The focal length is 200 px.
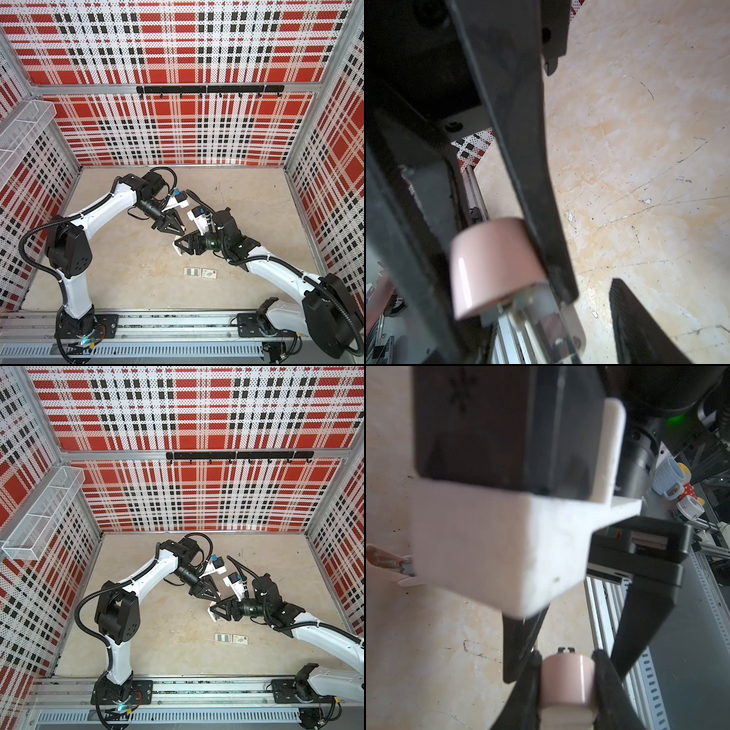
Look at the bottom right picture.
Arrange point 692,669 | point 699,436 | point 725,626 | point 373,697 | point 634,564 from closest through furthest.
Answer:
1. point 634,564
2. point 699,436
3. point 373,697
4. point 692,669
5. point 725,626

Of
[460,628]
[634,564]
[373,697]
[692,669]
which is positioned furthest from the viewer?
[692,669]

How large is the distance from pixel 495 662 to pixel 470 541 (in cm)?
27.5

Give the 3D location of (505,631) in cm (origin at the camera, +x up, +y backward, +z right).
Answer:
(-4.5, -12.2, -2.3)

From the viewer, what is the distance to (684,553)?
93 millimetres

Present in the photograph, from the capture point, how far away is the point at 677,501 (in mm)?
744

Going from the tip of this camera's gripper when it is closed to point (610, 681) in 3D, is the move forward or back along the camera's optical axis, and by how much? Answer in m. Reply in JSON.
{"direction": "back", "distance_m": 0.025}

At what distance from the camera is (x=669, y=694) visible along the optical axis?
37.4 centimetres

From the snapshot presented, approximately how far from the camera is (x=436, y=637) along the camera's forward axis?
25.4 centimetres

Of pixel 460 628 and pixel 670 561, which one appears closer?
pixel 670 561

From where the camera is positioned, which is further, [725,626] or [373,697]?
[725,626]

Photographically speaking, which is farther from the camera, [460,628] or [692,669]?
[692,669]

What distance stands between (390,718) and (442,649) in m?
0.064

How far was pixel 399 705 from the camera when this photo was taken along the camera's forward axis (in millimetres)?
219

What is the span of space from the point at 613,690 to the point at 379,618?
0.265 m

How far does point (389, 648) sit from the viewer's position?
0.232m

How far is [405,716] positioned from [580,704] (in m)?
0.239

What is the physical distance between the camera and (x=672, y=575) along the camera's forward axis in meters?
0.087

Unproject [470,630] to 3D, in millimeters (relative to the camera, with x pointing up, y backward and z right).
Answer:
(-97, -272, -95)

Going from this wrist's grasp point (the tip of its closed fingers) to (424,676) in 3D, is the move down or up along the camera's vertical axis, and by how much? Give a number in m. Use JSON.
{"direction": "down", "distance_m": 0.078}

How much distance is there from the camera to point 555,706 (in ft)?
0.212

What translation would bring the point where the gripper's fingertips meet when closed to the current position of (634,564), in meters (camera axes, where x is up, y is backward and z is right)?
(0.042, 0.000, 0.033)

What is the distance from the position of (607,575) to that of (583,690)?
5.0 cm

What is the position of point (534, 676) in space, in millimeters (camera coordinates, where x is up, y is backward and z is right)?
(-43, -76, -4)

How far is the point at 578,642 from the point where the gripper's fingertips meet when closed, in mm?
262

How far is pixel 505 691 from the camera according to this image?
0.859ft

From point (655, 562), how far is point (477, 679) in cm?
25.3
